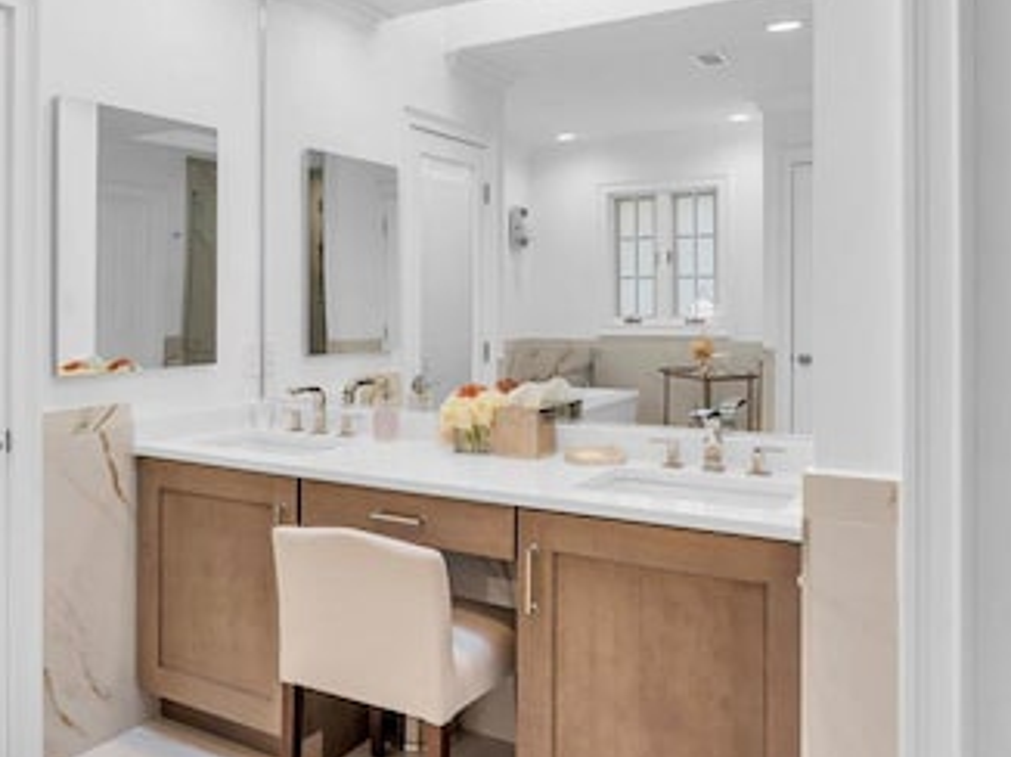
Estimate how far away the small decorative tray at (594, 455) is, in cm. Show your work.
Opposite edges: (564, 456), (625, 454)
Physical size ≈ 15.7 cm
Size in pixels = √((625 − 564)² + (456 − 454)²) = 61 px
Focal length ≈ 960 px
Distance from the camera = focal length × physical size / size in pixels = 960 × 15.7 / 61 = 247.1 cm
